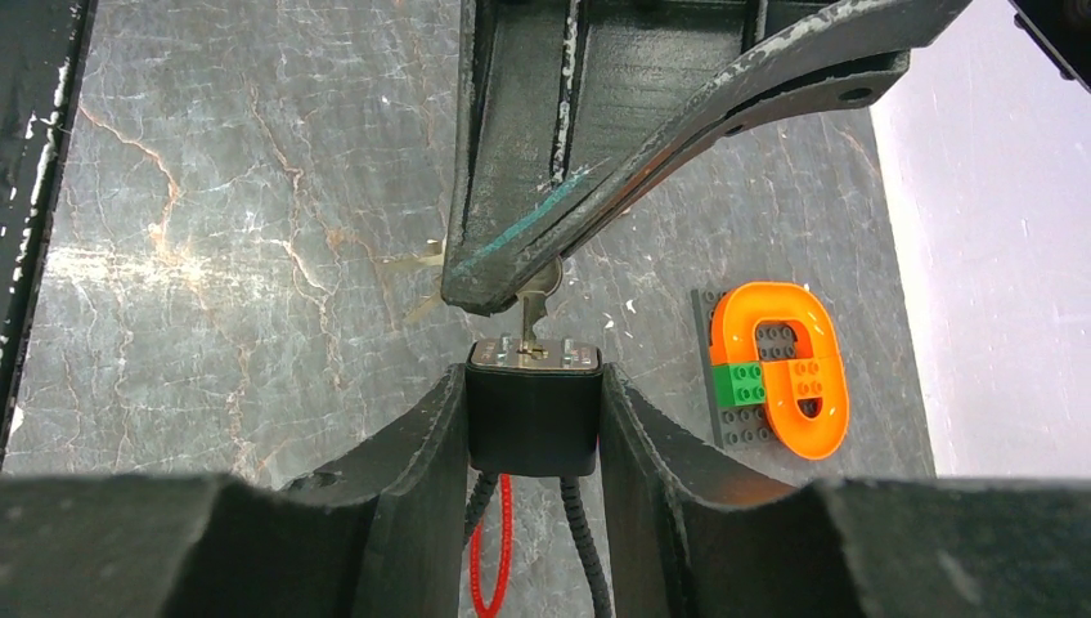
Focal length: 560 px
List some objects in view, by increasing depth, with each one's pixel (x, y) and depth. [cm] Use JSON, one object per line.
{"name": "green toy brick", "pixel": [740, 384], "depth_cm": 41.6}
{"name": "orange plastic ring", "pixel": [806, 403], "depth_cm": 45.3}

